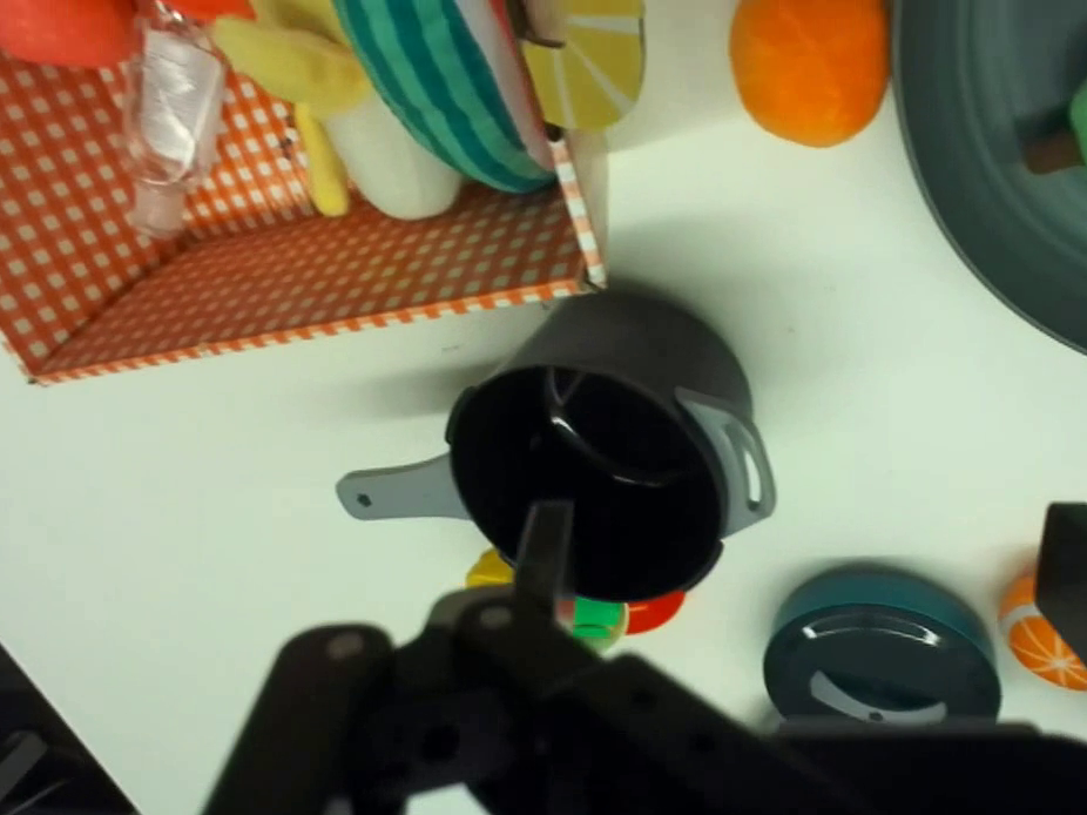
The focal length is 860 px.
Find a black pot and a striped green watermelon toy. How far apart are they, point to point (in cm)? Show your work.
Black pot: pixel (594, 471), depth ≈ 41.9 cm
Striped green watermelon toy: pixel (443, 87), depth ≈ 25.8 cm
Difference in the image plane ≈ 13.0 cm
Depth difference = 41.9 − 25.8 = 16.1 cm
Total distance = √(difference in the image plane² + depth difference²) = √(13.0² + 16.1²) = 20.7 cm
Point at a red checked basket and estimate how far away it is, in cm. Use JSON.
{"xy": [323, 273], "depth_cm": 33.5}
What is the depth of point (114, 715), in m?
0.709
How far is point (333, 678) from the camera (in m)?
0.101
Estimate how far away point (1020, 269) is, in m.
0.310
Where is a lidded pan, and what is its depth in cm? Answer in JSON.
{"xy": [882, 651], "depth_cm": 41.1}
